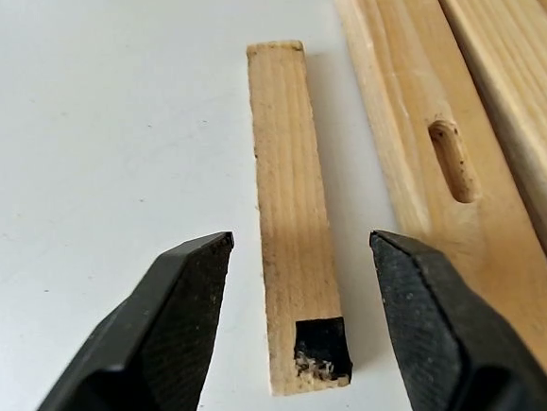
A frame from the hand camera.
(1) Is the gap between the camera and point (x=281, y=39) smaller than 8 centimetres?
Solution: No
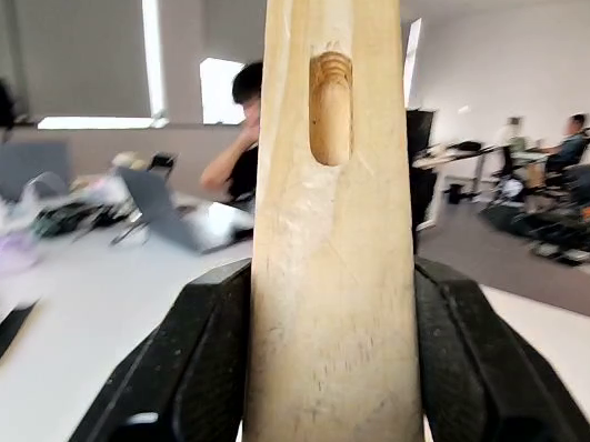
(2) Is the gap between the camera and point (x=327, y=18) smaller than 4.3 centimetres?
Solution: No
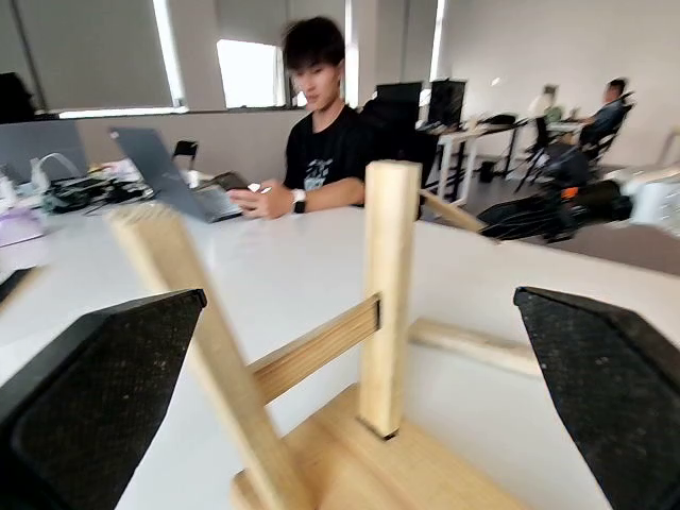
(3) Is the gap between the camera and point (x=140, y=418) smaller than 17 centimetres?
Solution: Yes
